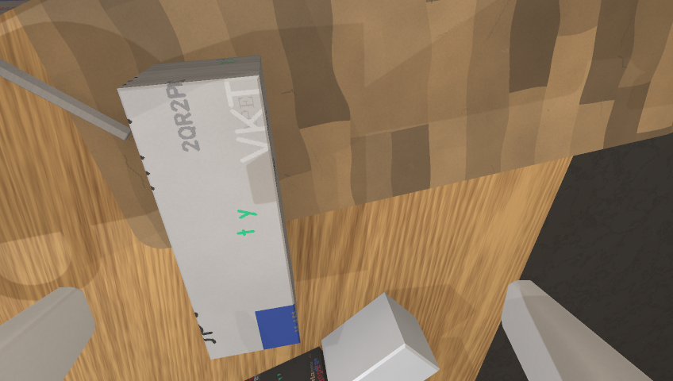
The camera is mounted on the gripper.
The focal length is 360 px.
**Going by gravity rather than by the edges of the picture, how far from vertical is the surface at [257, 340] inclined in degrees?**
90°

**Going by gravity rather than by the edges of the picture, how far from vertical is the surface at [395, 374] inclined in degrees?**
90°

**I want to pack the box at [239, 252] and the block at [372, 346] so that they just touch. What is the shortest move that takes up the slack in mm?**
53 millimetres

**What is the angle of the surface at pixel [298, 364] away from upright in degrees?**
0°

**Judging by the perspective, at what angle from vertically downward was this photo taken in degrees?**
30°

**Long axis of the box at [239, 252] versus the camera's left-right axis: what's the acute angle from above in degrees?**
87°

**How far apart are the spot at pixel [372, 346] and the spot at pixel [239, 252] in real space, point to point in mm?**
115 millimetres

